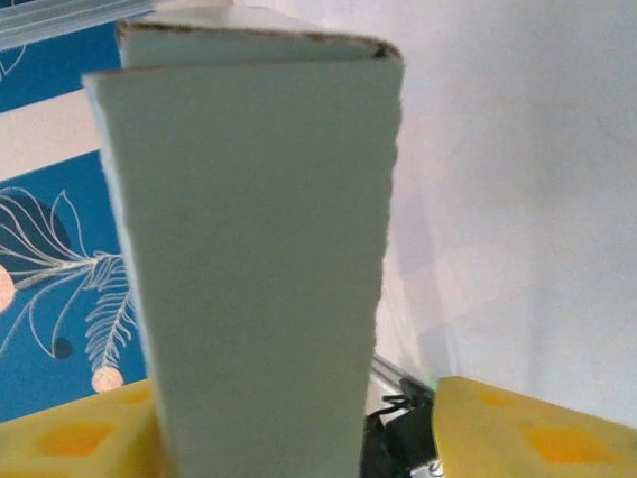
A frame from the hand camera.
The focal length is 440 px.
[INFO] depth order the folded card at x=255, y=248 vs pixel x=449, y=460 - farther: pixel x=449, y=460
[INFO] camera depth of pixel x=43, y=152: 73.3 centimetres
[INFO] farther object (pixel x=606, y=462 | pixel x=51, y=205): pixel x=51, y=205
[INFO] pixel x=402, y=411 distance from viewpoint: 65.4 centimetres
[INFO] distance between pixel x=449, y=460 and the folded card at x=255, y=248: 6.2 centimetres
[INFO] pixel x=535, y=49 distance from viewpoint: 21.5 centimetres
